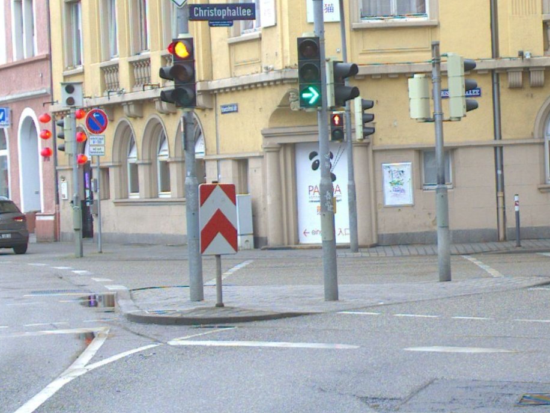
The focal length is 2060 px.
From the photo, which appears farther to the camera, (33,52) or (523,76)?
(33,52)

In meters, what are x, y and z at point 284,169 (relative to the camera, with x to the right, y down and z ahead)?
(0.21, -0.80, 44.37)

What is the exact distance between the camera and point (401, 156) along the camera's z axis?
141 ft

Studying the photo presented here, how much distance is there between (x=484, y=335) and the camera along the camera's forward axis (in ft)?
64.5

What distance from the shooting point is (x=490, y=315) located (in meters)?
21.5

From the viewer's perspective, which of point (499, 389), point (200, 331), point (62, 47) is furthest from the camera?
point (62, 47)

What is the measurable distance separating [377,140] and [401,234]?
2.00 metres

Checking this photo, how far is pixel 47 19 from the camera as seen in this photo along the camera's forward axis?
197 ft

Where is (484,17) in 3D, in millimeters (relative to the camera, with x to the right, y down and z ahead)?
(4356, -3910, 42698)

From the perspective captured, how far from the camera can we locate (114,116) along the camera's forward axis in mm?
47239

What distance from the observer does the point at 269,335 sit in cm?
1935

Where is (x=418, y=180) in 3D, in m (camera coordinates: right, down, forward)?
(2.98, -0.54, 42.87)

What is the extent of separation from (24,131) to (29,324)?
4075 cm

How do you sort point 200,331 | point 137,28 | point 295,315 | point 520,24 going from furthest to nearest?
point 137,28
point 520,24
point 295,315
point 200,331

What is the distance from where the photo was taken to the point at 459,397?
1405 cm

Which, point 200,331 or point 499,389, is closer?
point 499,389

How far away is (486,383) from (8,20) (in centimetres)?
5033

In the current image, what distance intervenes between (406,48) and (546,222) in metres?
4.63

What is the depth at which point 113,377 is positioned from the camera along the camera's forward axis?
1570 cm

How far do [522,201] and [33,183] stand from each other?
74.3 feet

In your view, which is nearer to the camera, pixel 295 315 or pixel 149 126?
pixel 295 315

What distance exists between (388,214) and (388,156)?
47.9 inches

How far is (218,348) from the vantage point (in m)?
17.9
